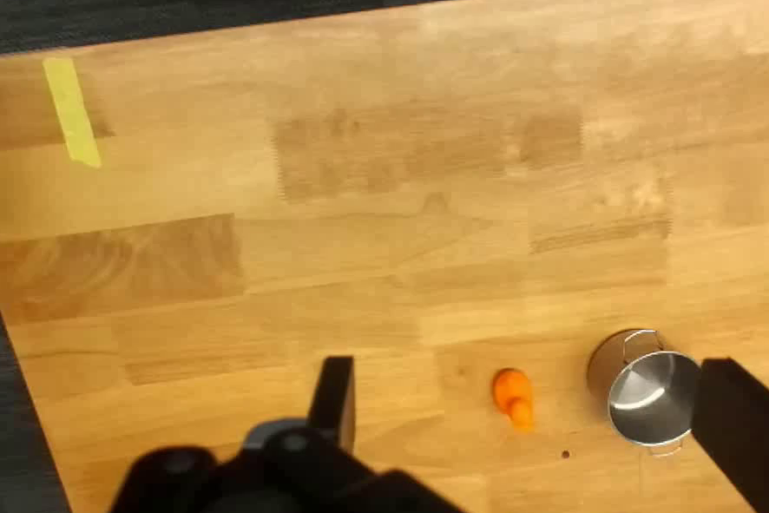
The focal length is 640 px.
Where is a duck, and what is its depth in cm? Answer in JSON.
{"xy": [514, 396], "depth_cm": 60.8}
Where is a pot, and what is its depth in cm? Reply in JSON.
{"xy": [603, 371], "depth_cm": 61.7}
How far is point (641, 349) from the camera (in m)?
0.61
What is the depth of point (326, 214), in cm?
57.0
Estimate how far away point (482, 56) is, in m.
0.53
